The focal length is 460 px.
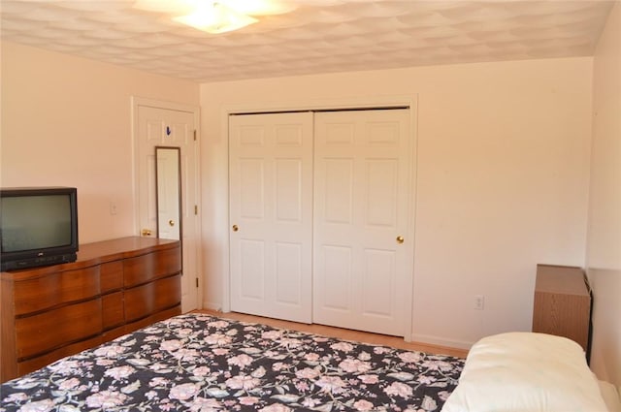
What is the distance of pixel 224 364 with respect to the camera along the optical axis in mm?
2025

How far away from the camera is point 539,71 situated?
3.42 meters

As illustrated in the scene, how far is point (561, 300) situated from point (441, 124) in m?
1.64

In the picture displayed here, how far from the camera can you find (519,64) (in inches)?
137

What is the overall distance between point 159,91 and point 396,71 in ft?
6.88

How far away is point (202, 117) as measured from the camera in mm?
4633

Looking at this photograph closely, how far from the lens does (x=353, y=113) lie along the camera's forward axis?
13.3 ft

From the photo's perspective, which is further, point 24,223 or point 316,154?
point 316,154

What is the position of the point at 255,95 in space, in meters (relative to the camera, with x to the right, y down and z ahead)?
(-0.52, -1.05, 4.39)

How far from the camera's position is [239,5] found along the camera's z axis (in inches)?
91.9

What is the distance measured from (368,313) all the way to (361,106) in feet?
6.05

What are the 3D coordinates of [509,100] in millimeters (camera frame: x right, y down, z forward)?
(1522, -807, 3518)

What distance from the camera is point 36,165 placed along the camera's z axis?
10.3 feet

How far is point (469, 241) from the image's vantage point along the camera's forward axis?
3.71 meters

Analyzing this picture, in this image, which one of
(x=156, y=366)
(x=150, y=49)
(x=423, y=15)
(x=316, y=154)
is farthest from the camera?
(x=316, y=154)

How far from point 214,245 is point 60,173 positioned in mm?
1751

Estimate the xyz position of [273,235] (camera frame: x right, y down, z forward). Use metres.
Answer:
(-0.36, 0.28, 4.48)

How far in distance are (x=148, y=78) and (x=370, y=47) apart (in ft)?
6.59

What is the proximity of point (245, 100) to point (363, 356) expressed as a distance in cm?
300

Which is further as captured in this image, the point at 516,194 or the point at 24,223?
the point at 516,194

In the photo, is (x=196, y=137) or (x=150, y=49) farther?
(x=196, y=137)

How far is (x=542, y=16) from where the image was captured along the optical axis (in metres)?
2.51

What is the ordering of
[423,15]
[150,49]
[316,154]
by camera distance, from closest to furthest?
[423,15] → [150,49] → [316,154]
